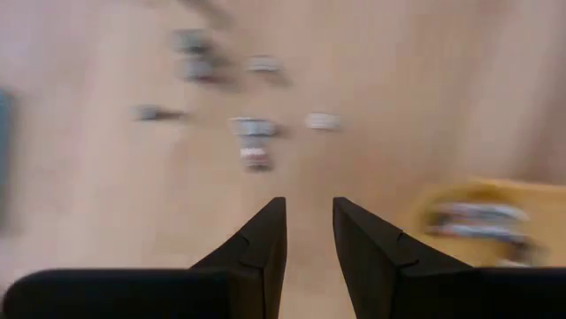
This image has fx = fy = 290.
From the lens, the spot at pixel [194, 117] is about 9 inches away.
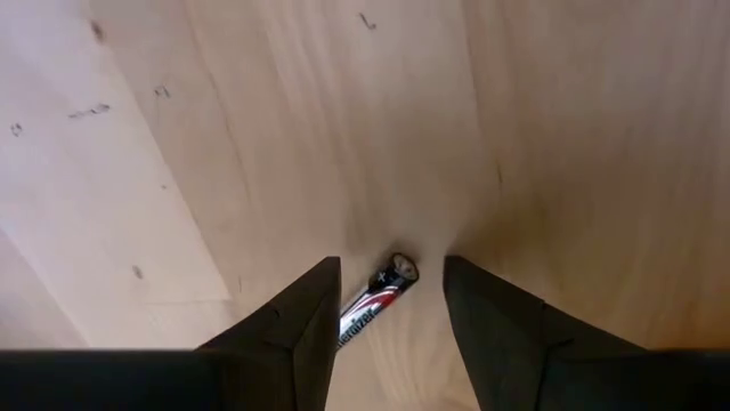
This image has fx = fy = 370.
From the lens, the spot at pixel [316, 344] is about 3 inches away.
